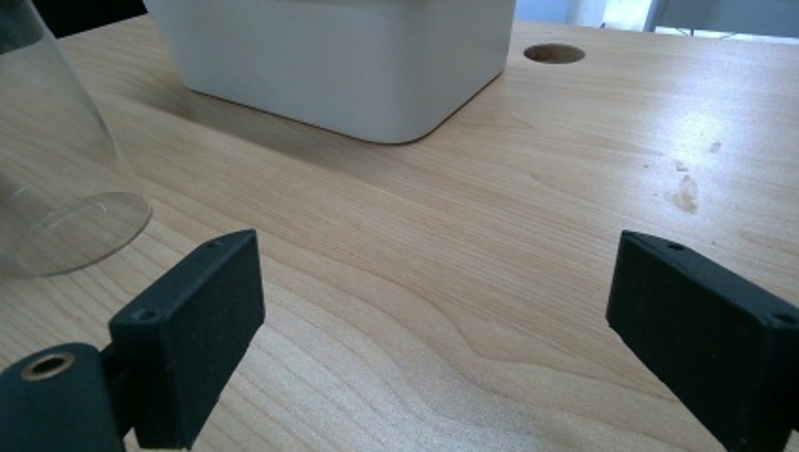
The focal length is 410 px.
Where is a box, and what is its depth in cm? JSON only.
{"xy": [364, 68], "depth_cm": 21.7}
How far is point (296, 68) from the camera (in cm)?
24.4
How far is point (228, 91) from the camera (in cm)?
29.8
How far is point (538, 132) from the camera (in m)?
0.25
